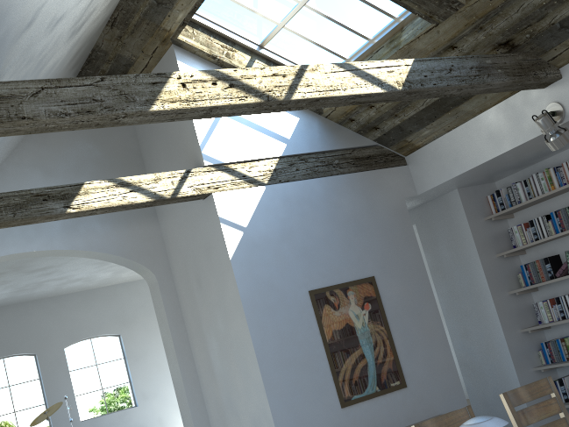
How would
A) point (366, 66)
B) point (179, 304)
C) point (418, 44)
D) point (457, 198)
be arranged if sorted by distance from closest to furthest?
point (366, 66)
point (418, 44)
point (179, 304)
point (457, 198)

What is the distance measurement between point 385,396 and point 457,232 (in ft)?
6.86

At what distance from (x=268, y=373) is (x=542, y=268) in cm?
308

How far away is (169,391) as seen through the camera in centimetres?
1262

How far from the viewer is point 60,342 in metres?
12.0

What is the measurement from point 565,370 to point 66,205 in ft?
17.0

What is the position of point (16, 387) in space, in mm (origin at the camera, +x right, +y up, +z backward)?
(-4074, -2650, -11576)

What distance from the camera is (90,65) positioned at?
7478mm

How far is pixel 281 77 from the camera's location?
16.0ft

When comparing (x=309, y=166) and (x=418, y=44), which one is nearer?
(x=418, y=44)

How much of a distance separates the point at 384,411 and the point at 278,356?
3.73 ft

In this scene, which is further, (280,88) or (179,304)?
(179,304)

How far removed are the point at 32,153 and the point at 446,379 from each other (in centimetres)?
445

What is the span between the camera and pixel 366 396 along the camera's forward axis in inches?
268

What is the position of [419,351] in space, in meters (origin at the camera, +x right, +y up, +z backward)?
(1.25, -1.28, -7.24)

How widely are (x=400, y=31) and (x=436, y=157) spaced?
4.84 feet

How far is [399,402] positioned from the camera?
6961 mm

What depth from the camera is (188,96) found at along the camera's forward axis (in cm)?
451

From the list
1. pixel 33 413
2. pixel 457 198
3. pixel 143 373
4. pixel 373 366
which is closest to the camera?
pixel 373 366

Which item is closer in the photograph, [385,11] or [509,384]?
[385,11]

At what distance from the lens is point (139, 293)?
12.9 metres

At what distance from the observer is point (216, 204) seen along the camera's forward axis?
6646 mm

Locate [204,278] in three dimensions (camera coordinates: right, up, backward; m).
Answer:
(-0.73, -0.59, -7.03)
